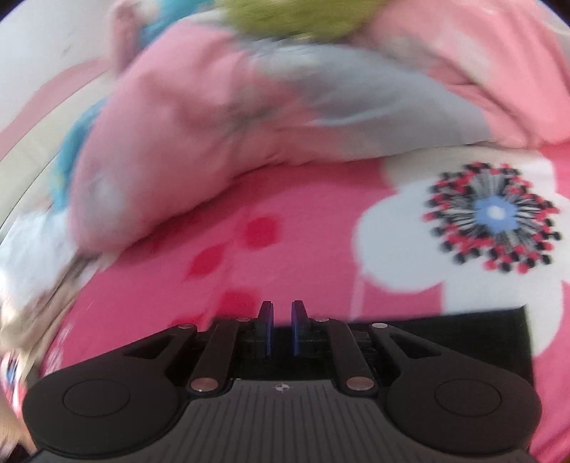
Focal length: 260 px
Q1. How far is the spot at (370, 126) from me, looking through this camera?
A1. 20.9 cm

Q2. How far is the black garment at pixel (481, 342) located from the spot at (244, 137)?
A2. 28.2 cm

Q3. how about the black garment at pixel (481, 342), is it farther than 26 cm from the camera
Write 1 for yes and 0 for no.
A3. 0

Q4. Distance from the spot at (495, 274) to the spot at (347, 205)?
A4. 14.0 cm

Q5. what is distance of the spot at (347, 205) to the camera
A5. 23.3 cm

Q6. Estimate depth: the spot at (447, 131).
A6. 19.3 cm

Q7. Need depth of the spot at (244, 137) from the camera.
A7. 27.5 cm

